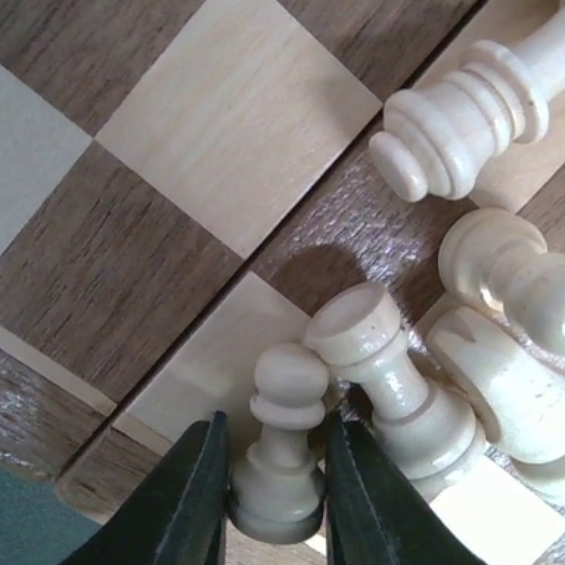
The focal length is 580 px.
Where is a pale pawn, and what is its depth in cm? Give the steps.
Position in the image: (278, 481)
Endpoints: (272, 543), (292, 343)
Size in the image = sqrt((292 - 272)**2 + (543 - 343)**2) = 201 px
Real size ~ 3.1 cm
Depth = focal length * real size / size in the image = 580 * 3.1 / 201 = 8.9 cm
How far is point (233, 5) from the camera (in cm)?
7.8
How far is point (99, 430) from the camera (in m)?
0.094
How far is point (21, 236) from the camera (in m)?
0.082
